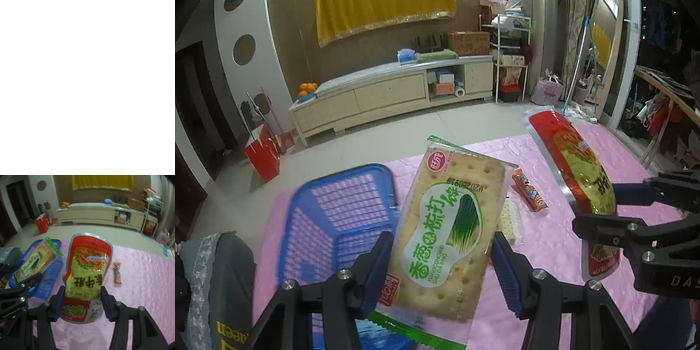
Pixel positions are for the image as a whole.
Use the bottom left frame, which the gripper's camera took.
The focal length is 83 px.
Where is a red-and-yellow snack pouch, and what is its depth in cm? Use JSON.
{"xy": [89, 269], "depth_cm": 10.7}
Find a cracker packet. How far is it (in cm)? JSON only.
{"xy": [35, 262], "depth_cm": 14.3}
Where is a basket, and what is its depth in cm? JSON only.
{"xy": [49, 282], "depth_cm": 33.2}
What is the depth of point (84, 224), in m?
1.507
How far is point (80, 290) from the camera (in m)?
0.102
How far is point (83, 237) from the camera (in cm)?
12.2
